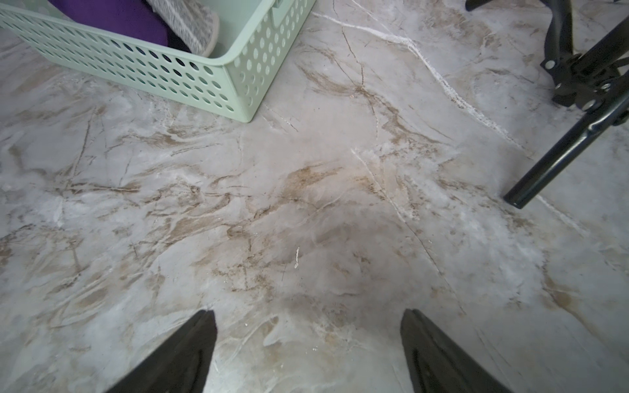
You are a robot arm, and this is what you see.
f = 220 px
Would you need to slide right to line up with the basket @ 190,75? (yes/no)
no
How far should the hand move laterally to line up with the dishcloth @ 190,23? Report lengths in millimetres.
left 131
In the hand cam, gripper up or down to aim squarely at the dishcloth @ 190,23?
up
